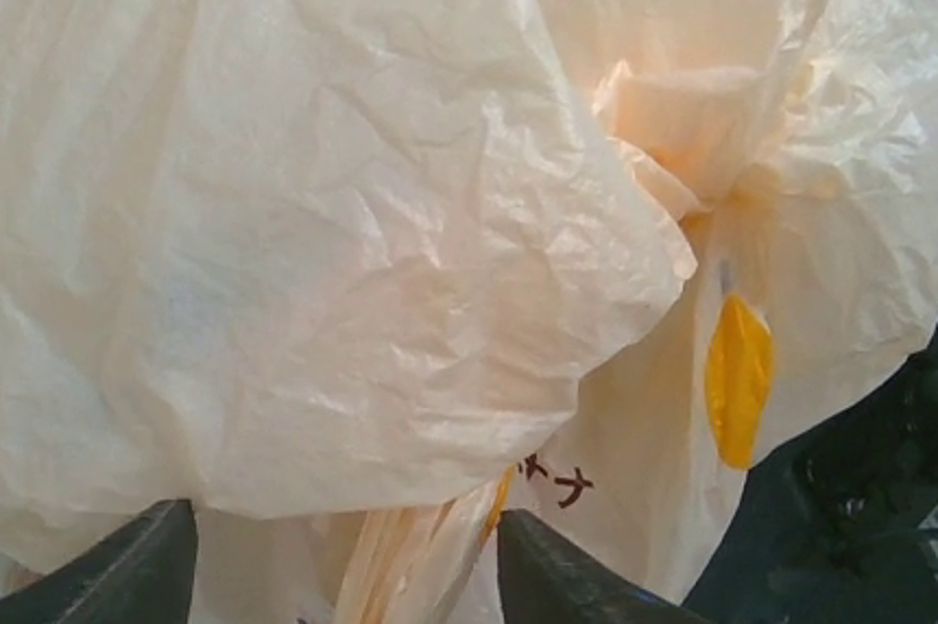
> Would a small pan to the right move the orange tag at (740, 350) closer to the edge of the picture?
No.
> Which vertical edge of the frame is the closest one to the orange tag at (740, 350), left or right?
Right.
